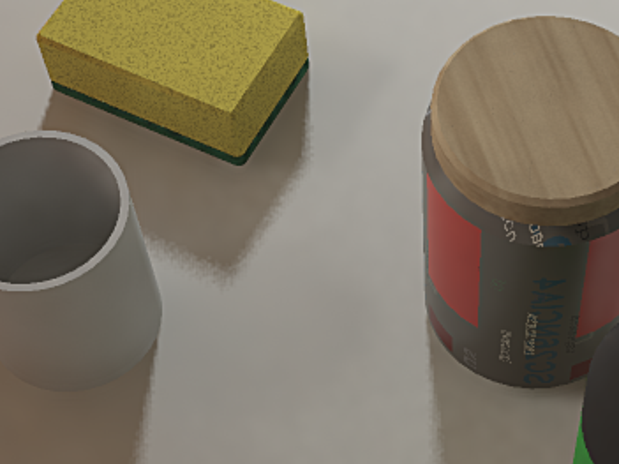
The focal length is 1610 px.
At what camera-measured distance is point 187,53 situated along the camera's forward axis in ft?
2.208

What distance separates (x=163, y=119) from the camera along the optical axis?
684 mm

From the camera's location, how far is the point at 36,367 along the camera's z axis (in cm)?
61.9

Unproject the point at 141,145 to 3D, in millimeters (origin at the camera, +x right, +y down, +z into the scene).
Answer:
(-70, -36, 694)

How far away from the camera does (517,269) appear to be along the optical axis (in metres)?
0.541

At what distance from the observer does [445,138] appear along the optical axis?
527 millimetres

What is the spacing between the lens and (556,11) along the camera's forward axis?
0.719m

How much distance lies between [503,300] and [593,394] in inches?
4.13

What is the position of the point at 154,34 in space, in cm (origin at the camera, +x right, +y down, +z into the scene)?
(-6.4, -8.1, 68.0)

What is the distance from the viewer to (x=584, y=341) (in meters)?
0.586

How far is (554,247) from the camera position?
0.526 metres

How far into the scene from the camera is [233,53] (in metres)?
0.672

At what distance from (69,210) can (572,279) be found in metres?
0.210

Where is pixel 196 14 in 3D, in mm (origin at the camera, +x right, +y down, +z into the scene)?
(-46, -90, 684)

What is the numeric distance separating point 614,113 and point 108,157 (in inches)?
7.35
